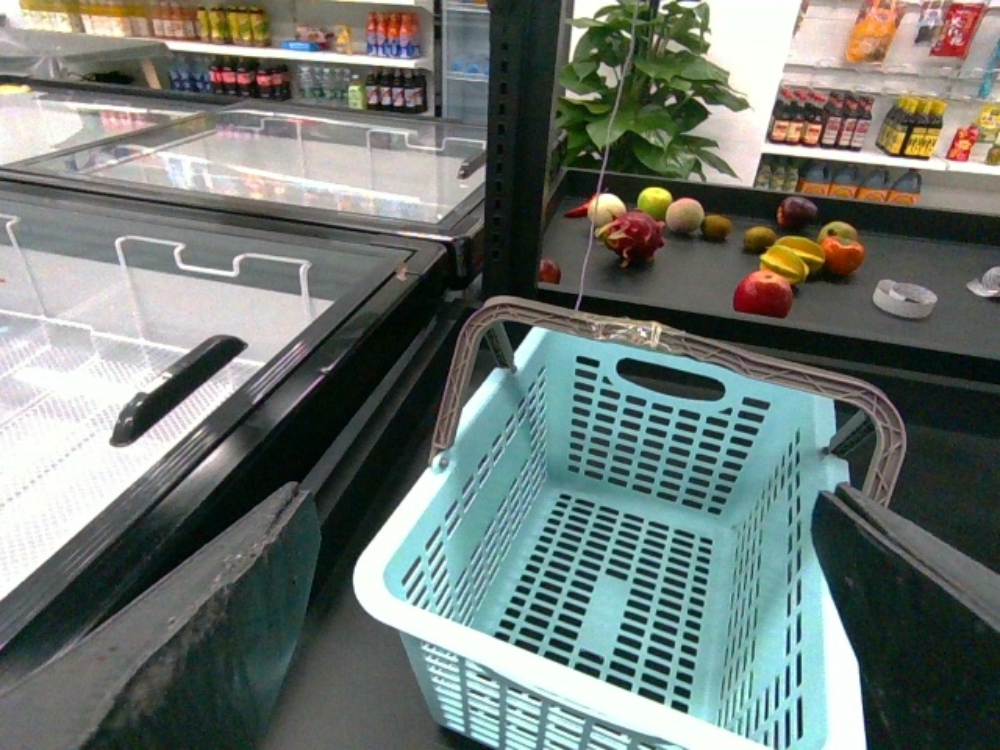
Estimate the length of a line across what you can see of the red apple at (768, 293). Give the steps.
True size ≈ 9.6 cm
Edge pixels: (736, 288), (793, 297)
Size in the image = √((793 − 736)² + (297 − 288)²) = 58 px
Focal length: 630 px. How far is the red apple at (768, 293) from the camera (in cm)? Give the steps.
Distance from the camera = focal length × true size / size in the image = 630 × 9.6 / 58 = 104.3 cm
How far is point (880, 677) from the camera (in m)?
0.085
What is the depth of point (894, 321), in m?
1.138
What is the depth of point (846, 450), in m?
0.467
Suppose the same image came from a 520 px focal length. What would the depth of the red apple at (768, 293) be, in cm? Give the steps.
Distance from the camera = focal length × true size / size in the image = 520 × 9.6 / 58 = 86.1 cm
